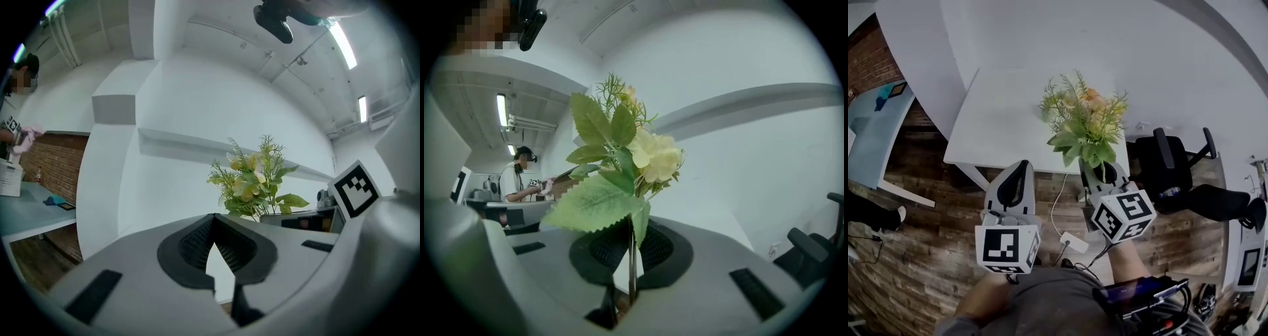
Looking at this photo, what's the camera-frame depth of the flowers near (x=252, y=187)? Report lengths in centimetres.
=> 18.2 centimetres
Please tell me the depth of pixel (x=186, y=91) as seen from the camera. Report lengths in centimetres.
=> 81.9 centimetres
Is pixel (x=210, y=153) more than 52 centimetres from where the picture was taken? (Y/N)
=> Y
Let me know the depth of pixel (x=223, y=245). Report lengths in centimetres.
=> 8.5 centimetres
